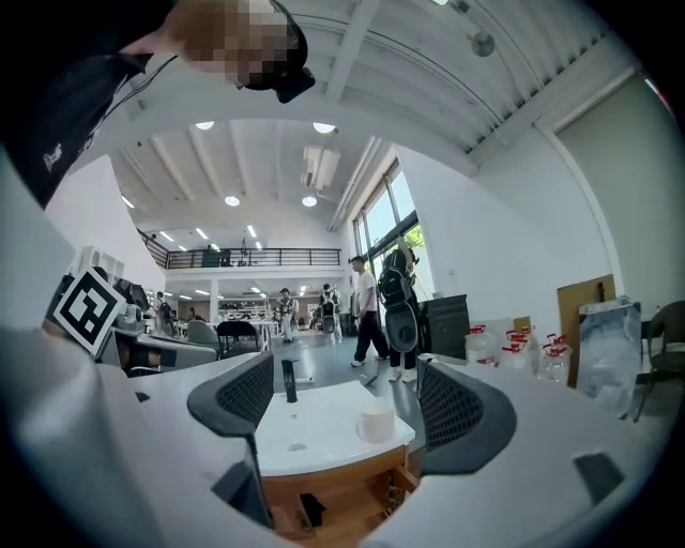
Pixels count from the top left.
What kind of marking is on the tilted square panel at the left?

A black and white square marker pattern

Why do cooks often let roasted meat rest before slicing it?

Resting helps the meat keep more of its juices when it is cut.

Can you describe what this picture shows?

A fisheye view from a gripper shows a white sink with a dark faucet and a pale cup on it, in a large bright room with people standing in the background.

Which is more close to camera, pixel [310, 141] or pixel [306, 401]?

pixel [306, 401]

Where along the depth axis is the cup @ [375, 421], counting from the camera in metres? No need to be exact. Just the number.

0.3

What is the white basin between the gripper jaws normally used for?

It is normally used for washing hands or other things with water.

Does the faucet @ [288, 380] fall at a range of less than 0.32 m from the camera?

no

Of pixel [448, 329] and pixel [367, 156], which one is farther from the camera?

pixel [367, 156]

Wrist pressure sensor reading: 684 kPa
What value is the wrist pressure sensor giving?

The wrist pressure sensor reads 684 kPa.

